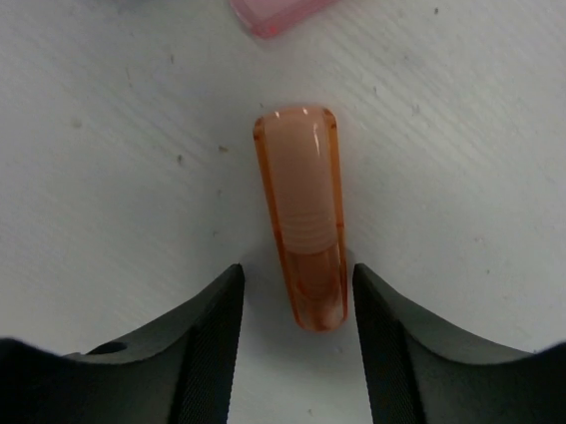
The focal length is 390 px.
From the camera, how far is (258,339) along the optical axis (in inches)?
6.46

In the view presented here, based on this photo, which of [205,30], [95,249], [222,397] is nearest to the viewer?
[222,397]

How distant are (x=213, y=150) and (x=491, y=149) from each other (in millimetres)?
98

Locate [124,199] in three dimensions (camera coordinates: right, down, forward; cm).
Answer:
(-5.7, -0.5, 14.5)

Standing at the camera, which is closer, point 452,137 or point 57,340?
point 452,137

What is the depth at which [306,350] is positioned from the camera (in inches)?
6.51

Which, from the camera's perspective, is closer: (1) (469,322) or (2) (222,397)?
(2) (222,397)

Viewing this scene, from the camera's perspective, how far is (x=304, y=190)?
12.7 centimetres

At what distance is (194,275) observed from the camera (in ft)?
0.508

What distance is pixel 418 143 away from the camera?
0.444 feet

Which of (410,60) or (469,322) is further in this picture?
(469,322)

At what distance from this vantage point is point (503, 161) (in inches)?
5.37

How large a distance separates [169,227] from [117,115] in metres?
0.043

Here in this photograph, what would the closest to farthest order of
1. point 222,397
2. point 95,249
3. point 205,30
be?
point 222,397
point 205,30
point 95,249

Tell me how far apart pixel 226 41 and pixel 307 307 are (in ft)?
0.318

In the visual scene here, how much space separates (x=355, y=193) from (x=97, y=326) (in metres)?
0.118

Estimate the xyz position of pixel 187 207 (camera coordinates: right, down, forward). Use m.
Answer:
(-0.035, -0.002, 0.145)

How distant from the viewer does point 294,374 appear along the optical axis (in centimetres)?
17.0

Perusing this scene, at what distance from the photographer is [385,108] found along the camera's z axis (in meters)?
0.132

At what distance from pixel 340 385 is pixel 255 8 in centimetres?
15.1

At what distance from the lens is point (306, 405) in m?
0.175

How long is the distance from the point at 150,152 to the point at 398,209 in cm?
9.1

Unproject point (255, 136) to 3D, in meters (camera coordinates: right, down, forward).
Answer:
(-0.009, -0.024, 0.126)
